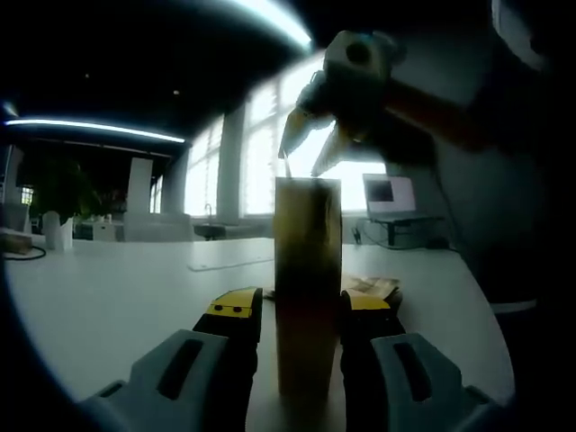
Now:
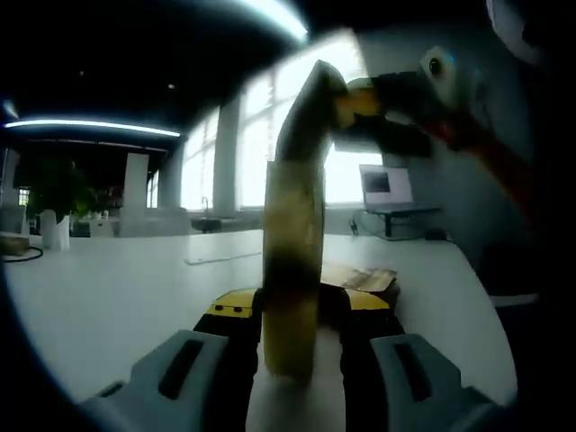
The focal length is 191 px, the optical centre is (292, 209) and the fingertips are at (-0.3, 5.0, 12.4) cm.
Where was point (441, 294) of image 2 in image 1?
[442, 302]
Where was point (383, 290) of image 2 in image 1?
[385, 297]
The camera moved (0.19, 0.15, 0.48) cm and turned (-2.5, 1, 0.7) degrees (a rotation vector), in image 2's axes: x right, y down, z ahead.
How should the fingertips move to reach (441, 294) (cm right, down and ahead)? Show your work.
In image 1: (442, 302)
Lens distortion: too large to triangulate
Estimated depth ≈ 20.4 cm
Right of the camera ≈ 23.0 cm
Down from the camera ≈ 13.2 cm
Offset = (right, down, depth) - fingertips = (23.0, 13.2, 20.4) - (-0.3, 5.0, 12.4) = (23.3, 8.2, 8.0) cm
Between the fingers? no
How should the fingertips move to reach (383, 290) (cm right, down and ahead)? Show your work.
In image 1: (385, 297)
Lens distortion: too large to triangulate
Estimated depth ≈ 20.3 cm
Right of the camera ≈ 11.4 cm
Down from the camera ≈ 10.1 cm
Offset = (right, down, depth) - fingertips = (11.4, 10.1, 20.3) - (-0.3, 5.0, 12.4) = (11.7, 5.1, 7.9) cm
Between the fingers? no
